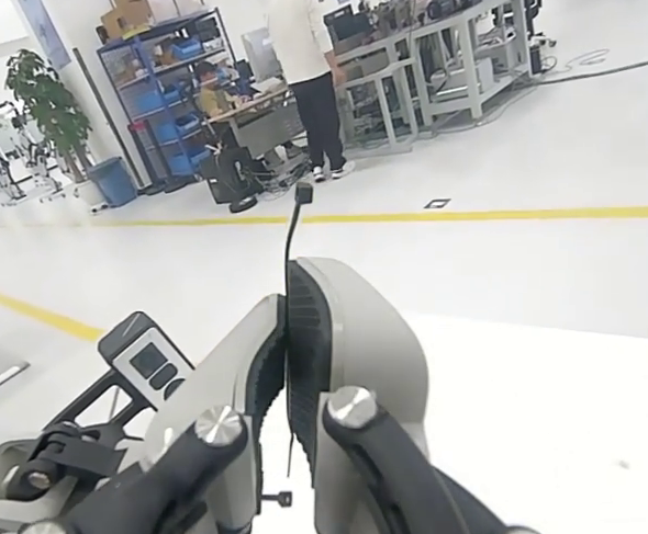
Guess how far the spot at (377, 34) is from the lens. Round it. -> 415 cm
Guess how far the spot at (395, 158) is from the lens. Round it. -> 393 cm
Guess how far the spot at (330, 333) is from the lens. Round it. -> 10 cm
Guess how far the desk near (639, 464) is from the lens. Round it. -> 44 cm
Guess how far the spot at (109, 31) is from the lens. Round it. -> 467 cm
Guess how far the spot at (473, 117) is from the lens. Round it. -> 393 cm
